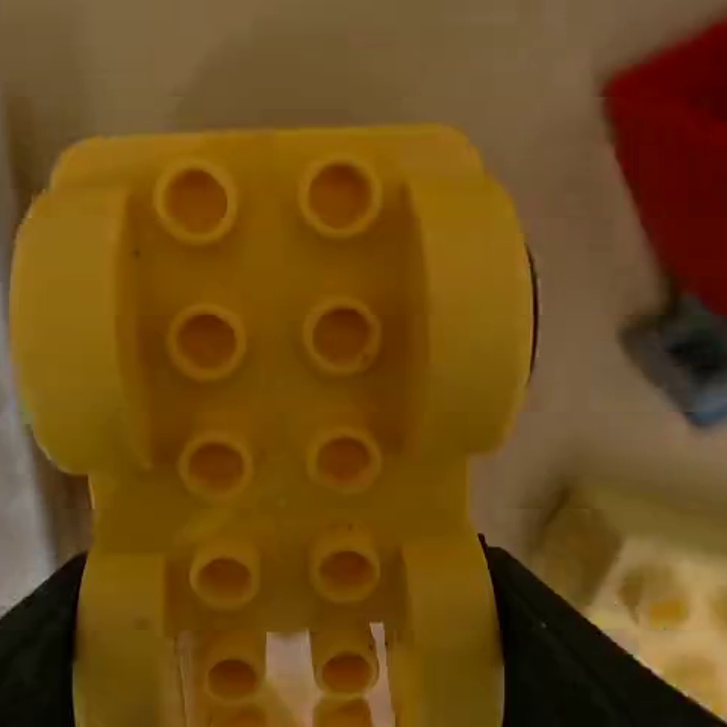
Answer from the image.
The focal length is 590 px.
If one arm comes in from the left edge of the photo and another from the right, which arm is farther from the pale yellow studded block near column 668, row 595, left or right? left
If a robot that mixes up left and right were told to grab the one on the left in this view, which of the pale yellow studded block near column 668, row 595 or the car-body block near column 287, row 349 would it grab? the pale yellow studded block
Suppose the car-body block near column 287, row 349 stays put and the red block near column 700, row 173 is blown toward it. Would the red block near column 700, row 173 drift to the right in the photo? no
If the camera pans right, does the red block near column 700, row 173 leave the frame earlier or later than whatever is at the centre right now? later
